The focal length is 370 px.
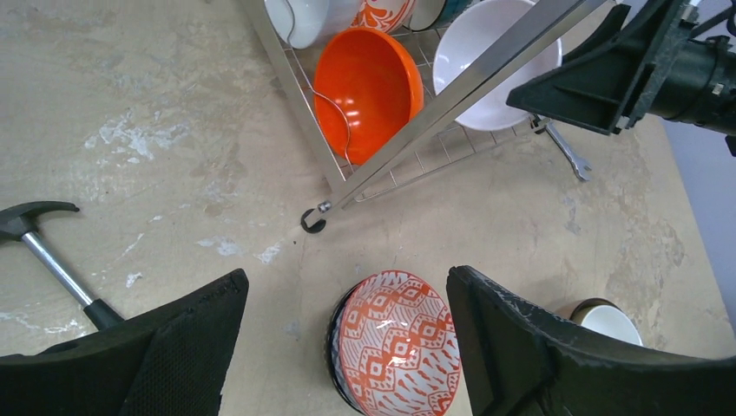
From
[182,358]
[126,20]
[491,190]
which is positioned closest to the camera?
[182,358]

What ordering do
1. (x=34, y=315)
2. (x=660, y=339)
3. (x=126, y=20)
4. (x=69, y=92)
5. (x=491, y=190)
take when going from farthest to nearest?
(x=660, y=339) > (x=491, y=190) > (x=126, y=20) > (x=69, y=92) > (x=34, y=315)

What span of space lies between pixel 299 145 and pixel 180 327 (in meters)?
0.30

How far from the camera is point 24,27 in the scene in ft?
0.98

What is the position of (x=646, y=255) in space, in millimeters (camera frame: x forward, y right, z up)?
(591, 437, -70)

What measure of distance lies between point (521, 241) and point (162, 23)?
0.46 metres

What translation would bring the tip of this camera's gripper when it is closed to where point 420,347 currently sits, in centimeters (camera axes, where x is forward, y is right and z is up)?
(11.6, 4.1, -7.1)

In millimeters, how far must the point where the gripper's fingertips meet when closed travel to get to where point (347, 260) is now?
222

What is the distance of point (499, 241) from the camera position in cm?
46.1

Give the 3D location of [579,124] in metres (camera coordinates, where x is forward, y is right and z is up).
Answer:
(0.285, 0.158, 0.067)

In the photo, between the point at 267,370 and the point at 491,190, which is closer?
the point at 267,370

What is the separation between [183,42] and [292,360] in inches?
12.25

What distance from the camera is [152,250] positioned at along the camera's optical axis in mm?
297

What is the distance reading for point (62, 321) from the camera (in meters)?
0.26

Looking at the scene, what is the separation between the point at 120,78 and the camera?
31.9 centimetres

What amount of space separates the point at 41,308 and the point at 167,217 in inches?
3.98

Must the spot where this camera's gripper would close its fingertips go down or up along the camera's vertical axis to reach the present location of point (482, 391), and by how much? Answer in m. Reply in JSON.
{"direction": "down", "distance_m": 0.032}

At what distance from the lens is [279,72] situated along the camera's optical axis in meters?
0.35

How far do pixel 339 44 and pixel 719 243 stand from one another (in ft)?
2.56

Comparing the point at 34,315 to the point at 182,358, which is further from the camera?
the point at 34,315

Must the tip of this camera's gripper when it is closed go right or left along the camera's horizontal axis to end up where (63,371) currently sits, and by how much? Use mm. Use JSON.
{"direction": "left", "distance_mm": 42}

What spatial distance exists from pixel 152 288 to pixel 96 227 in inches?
2.46

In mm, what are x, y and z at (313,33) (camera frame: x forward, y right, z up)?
(306, -49, 147)

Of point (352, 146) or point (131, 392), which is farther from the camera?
point (352, 146)

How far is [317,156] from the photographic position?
1.089 feet

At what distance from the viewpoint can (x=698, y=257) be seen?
660 millimetres

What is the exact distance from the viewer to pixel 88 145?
11.65 inches
